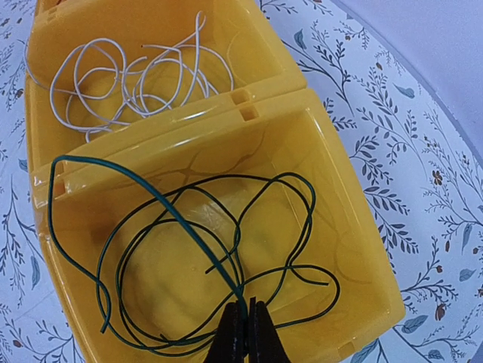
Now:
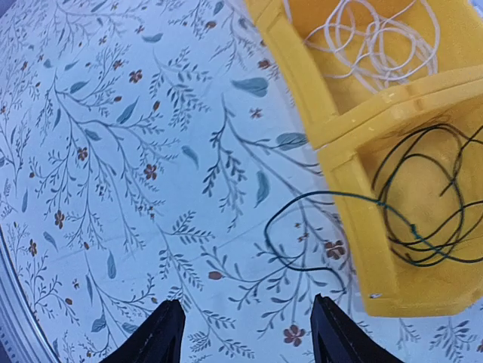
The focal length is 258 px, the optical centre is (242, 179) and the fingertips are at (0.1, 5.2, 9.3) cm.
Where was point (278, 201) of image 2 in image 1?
[47, 286]
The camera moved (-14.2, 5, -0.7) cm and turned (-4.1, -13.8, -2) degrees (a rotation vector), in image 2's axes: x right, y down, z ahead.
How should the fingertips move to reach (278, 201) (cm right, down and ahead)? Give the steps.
Same point in image 1: (47, 286)
Lens distortion: too large to triangulate
Depth ≈ 19.4 cm
Right of the camera = (x − centre x) × depth ÷ focal length = (278 − 242) × 19.4 ÷ 258 = 2.7 cm
Down from the camera = (y − centre y) × depth ÷ focal length = (201 − 179) × 19.4 ÷ 258 = 1.7 cm
Offset = (right, down, depth) − fingertips = (2.7, 1.7, 19.4) − (0.1, 5.2, 9.3) = (2.6, -3.5, 10.1) cm
Between the fingers? no
